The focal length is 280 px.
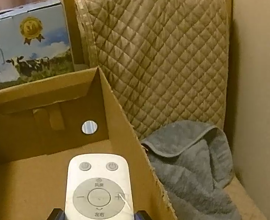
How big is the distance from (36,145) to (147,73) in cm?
41.0

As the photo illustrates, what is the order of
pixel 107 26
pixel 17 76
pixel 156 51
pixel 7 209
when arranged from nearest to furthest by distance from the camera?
pixel 7 209 < pixel 17 76 < pixel 107 26 < pixel 156 51

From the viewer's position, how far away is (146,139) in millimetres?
795

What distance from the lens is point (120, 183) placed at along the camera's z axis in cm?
15.2

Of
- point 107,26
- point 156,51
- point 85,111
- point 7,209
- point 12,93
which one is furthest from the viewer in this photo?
point 156,51

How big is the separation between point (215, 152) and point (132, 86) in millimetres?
306

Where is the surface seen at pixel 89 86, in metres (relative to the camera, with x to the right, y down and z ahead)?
(-0.065, -0.034, 0.399)

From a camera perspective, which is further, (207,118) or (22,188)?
(207,118)

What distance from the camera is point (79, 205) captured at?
0.450 ft

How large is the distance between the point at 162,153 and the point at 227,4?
50.7 centimetres

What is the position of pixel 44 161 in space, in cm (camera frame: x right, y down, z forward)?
(-14.4, 8.1, 42.2)

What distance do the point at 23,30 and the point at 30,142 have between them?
0.819 feet

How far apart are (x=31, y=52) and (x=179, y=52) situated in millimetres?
394

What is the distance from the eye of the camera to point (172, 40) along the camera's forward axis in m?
0.732

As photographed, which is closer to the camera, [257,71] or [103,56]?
[103,56]

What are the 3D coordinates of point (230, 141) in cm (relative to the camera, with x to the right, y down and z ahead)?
(35.8, 10.5, 98.7)

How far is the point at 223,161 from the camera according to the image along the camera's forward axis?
30.62 inches

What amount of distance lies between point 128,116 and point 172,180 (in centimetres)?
21.1

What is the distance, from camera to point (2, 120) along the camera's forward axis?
0.382m

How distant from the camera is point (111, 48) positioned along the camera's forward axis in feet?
2.299

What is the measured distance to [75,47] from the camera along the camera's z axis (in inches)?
25.95

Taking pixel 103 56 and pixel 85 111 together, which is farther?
pixel 103 56

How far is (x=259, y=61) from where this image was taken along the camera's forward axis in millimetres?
753
